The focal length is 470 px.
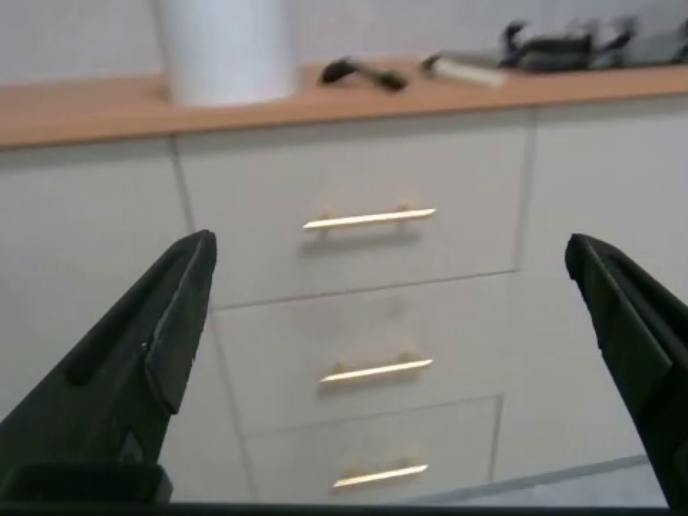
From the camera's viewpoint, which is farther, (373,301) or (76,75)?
(76,75)

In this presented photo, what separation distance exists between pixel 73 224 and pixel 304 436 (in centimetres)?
45.8

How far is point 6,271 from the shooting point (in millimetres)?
543

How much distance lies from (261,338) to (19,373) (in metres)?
0.308

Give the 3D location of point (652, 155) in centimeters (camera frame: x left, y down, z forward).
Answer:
(-41.5, -13.8, 61.3)

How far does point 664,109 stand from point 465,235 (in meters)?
0.300

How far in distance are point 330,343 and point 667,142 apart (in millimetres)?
531

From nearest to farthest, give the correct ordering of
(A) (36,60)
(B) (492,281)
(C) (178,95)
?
(C) (178,95) < (B) (492,281) < (A) (36,60)

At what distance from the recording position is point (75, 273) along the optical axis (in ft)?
1.827

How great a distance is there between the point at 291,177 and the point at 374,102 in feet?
0.411

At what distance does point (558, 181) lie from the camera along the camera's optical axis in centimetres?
60.7

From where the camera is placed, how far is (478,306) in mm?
679

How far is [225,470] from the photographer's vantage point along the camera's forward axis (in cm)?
76.2

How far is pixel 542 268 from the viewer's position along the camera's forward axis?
2.195ft

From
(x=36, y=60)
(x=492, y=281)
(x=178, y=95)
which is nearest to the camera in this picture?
(x=178, y=95)

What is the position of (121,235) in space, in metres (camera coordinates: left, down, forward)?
(0.255, -0.025, 0.544)

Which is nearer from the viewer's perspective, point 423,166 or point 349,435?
point 423,166

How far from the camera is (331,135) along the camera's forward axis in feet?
1.725

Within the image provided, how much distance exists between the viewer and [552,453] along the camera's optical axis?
907 mm

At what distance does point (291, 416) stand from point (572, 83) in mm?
602

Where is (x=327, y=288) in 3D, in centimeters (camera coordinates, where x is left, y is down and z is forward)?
(2.2, 4.1, 62.2)

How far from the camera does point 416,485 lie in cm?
88.7

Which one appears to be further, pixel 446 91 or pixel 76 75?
pixel 76 75
